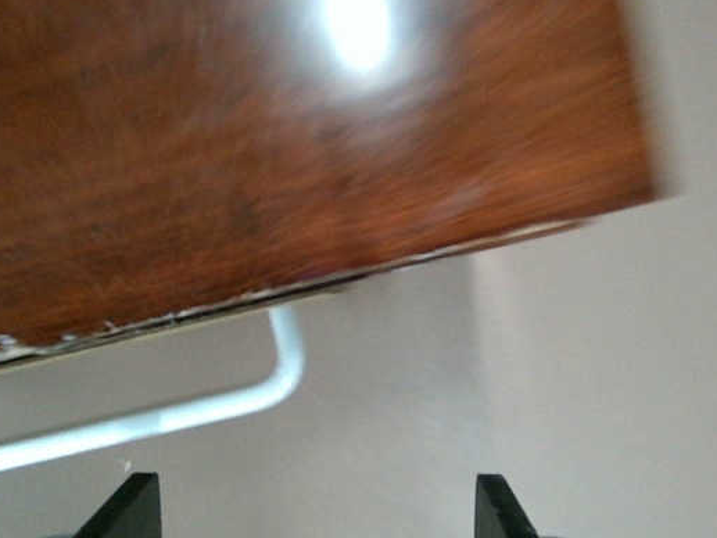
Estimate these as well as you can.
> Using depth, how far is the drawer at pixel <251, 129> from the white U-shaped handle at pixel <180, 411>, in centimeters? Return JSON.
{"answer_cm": 25.7}
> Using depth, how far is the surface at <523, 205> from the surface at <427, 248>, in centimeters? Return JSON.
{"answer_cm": 2.1}
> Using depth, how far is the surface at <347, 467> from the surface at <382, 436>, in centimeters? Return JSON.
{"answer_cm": 2.9}
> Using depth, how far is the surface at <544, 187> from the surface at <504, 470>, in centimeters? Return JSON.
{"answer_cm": 26.1}
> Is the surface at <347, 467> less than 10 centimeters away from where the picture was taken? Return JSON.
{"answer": false}
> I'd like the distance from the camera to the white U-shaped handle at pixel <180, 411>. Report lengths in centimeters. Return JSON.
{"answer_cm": 32.3}
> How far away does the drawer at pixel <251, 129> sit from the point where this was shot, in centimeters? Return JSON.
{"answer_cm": 11.0}
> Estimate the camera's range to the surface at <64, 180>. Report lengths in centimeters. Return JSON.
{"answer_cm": 11.0}
